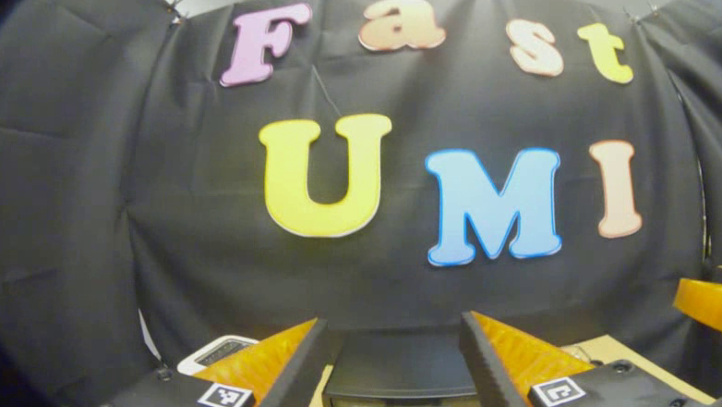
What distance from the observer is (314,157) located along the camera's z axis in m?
0.774

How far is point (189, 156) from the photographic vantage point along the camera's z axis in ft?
2.624

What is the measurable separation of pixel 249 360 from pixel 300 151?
2.349 ft

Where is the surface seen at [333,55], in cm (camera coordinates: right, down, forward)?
(-9.2, -50.6, 78.9)

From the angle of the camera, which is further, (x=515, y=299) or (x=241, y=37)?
(x=241, y=37)

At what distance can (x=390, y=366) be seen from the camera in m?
0.432

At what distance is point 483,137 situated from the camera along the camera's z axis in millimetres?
723

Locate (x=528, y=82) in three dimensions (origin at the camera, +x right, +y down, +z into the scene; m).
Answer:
(0.494, -0.404, 0.706)

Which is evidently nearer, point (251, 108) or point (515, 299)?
point (515, 299)

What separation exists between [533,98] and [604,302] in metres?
0.767

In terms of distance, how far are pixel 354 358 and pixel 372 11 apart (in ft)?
3.526

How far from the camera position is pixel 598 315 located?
0.646 m

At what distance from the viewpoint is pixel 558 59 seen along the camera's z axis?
69.1 centimetres

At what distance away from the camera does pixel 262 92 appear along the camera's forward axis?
80.4cm

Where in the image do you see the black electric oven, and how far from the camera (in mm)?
(404,399), 368 mm

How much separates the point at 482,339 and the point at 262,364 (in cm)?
9.7

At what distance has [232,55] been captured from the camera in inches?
32.70
